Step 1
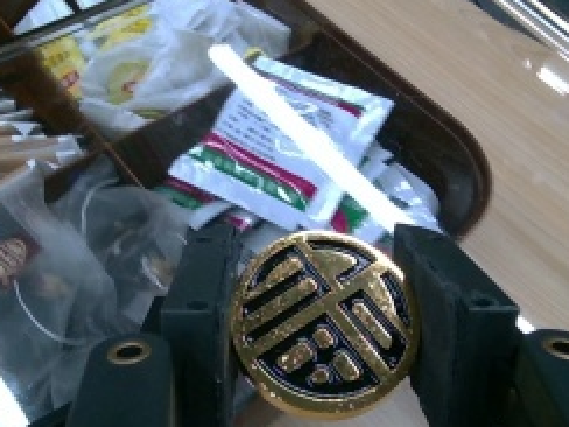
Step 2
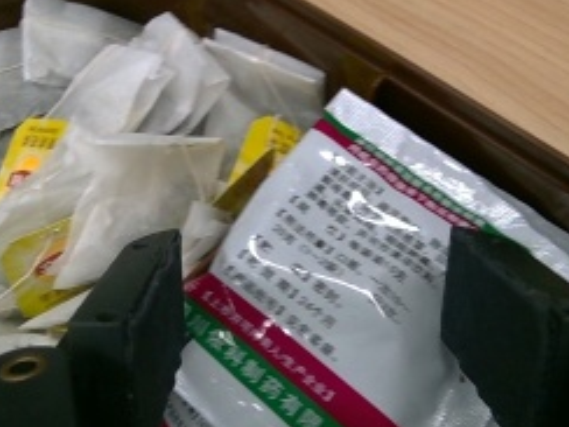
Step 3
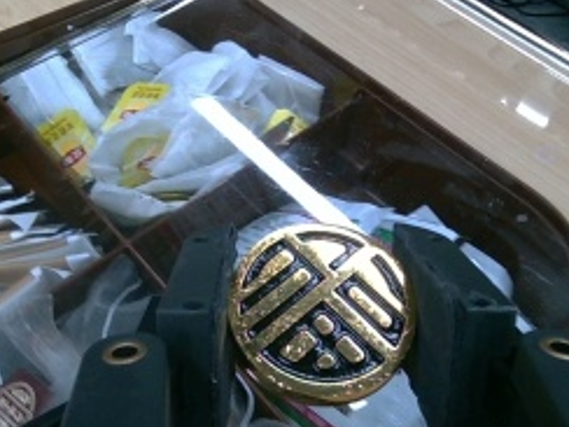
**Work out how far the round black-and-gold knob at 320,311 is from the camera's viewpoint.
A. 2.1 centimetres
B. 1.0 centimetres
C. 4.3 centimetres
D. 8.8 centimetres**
D. 8.8 centimetres

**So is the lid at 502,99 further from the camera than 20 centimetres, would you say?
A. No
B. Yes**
B. Yes

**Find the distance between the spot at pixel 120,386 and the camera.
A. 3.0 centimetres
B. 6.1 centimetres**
B. 6.1 centimetres

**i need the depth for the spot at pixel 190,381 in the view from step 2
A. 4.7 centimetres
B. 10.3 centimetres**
B. 10.3 centimetres

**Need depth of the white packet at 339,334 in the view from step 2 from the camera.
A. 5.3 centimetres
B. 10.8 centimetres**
B. 10.8 centimetres

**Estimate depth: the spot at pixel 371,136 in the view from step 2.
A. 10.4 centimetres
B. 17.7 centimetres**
A. 10.4 centimetres

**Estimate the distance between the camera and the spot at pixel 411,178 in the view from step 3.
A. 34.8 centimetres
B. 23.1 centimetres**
B. 23.1 centimetres

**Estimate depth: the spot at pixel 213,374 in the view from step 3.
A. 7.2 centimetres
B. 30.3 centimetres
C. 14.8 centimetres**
A. 7.2 centimetres

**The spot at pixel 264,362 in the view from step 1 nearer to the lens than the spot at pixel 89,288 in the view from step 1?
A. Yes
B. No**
A. Yes

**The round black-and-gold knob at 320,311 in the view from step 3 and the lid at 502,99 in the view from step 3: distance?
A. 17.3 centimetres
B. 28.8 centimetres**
B. 28.8 centimetres

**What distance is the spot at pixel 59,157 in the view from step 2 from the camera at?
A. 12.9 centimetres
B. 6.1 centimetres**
A. 12.9 centimetres

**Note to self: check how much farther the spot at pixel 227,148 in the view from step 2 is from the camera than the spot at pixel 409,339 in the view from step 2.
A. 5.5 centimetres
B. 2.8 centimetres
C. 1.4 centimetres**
A. 5.5 centimetres

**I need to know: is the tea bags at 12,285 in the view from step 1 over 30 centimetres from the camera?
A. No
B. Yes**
A. No

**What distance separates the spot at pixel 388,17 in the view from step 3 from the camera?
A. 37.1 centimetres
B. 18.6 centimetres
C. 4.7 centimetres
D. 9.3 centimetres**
A. 37.1 centimetres

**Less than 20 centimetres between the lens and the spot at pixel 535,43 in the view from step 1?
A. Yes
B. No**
B. No

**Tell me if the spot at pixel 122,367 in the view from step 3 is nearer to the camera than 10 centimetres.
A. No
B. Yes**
B. Yes

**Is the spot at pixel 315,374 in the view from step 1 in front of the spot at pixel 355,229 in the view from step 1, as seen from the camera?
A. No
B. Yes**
B. Yes

